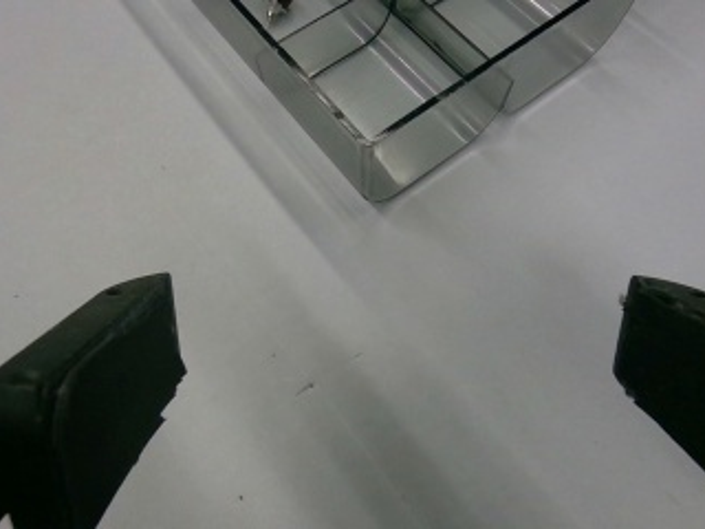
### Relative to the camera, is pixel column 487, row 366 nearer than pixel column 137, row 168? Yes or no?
Yes

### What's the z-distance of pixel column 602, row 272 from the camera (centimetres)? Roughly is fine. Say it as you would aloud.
Sixteen centimetres

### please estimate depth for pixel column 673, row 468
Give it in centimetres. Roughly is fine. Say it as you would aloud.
Fourteen centimetres

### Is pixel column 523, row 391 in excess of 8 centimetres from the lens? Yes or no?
Yes

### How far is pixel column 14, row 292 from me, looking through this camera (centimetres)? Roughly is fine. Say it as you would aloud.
Sixteen centimetres

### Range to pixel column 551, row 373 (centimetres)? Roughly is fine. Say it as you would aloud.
Fifteen centimetres

